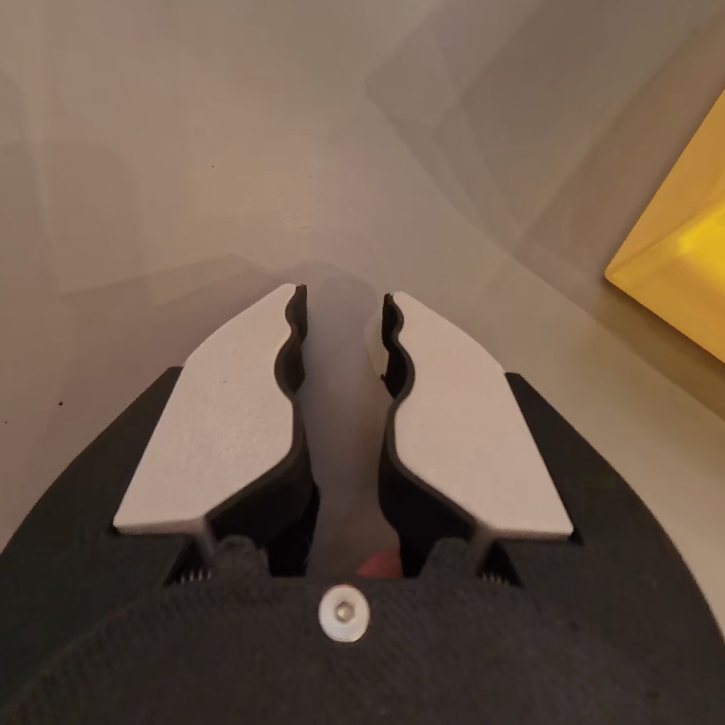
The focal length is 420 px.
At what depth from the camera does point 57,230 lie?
0.140m

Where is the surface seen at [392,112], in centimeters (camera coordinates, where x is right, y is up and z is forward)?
(1.3, 10.6, 16.7)

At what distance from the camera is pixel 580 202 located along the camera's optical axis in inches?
6.75

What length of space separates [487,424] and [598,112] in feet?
0.579

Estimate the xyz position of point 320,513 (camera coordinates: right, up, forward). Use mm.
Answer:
(-14, -48, 139)

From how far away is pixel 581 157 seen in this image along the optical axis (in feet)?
0.575

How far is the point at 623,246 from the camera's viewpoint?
0.528 ft

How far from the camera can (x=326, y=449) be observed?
14.2cm

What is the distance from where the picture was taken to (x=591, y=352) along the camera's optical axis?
161 millimetres

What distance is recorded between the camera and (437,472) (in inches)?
2.88

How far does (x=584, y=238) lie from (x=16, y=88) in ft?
0.757

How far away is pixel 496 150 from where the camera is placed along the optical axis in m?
0.170

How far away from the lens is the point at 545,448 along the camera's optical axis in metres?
0.079

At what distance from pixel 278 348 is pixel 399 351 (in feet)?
0.094

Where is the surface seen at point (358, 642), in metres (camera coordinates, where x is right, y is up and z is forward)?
(-0.001, -0.031, 0.051)

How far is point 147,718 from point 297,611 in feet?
0.056

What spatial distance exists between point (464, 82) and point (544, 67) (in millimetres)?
39
